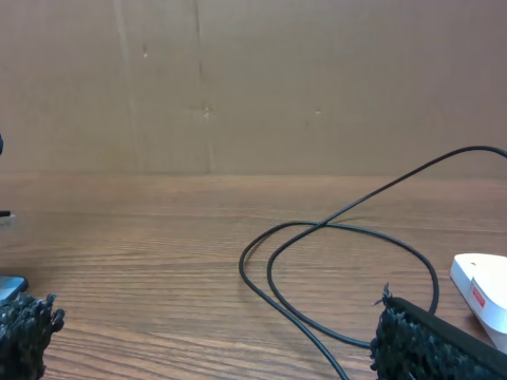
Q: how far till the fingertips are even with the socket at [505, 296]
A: 0.136 m
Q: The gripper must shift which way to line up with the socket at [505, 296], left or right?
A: right
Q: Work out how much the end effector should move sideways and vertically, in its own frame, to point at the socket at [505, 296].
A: right by 0.224 m, down by 0.115 m
